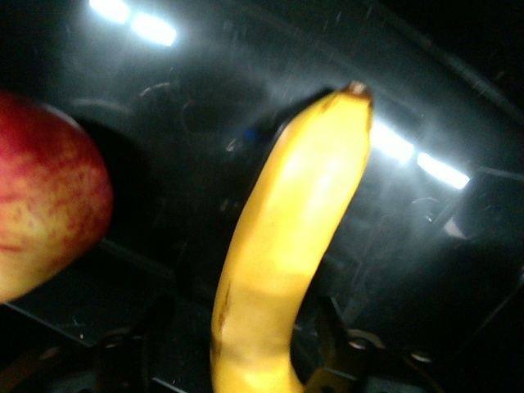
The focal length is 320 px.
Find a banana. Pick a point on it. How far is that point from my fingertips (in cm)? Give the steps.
Where the fingertips would meet: at (244, 319), depth ≈ 16.4 cm
Banana: at (286, 246), depth ≈ 11.2 cm
Ahead = object depth - fingertip depth = 11.2 - 16.4 = -5.2 cm
Right of the fingertips ≈ 1.8 cm
Down from the fingertips ≈ -4.6 cm
Distance = √(ahead² + right² + down²) = √((-5.2)² + 1.8² + (-4.6)²) = 7.2 cm
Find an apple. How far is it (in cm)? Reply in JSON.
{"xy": [45, 213], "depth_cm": 9.4}
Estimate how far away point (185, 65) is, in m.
0.138
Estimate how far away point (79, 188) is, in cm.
10.6
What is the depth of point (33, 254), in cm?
9.4
